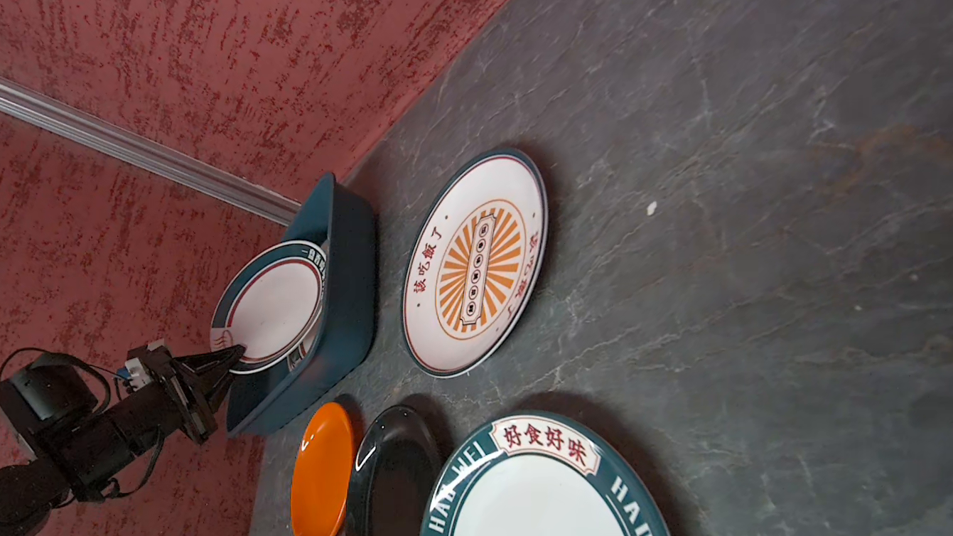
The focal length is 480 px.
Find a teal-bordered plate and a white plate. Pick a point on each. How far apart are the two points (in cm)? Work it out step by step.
Teal-bordered plate: pixel (268, 311), depth ~ 61.8 cm
White plate: pixel (481, 240), depth ~ 40.2 cm
Offset in the image plane ~ 24.7 cm
Depth offset = 61.8 - 40.2 = 21.6 cm
Total distance = sqrt(offset in the image plane**2 + depth offset**2) = sqrt(24.7**2 + 21.6**2) = 32.8 cm
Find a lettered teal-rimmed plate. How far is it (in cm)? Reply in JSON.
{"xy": [542, 512], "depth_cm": 28.3}
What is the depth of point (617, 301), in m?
0.281
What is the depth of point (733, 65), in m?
0.256
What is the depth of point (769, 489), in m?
0.197
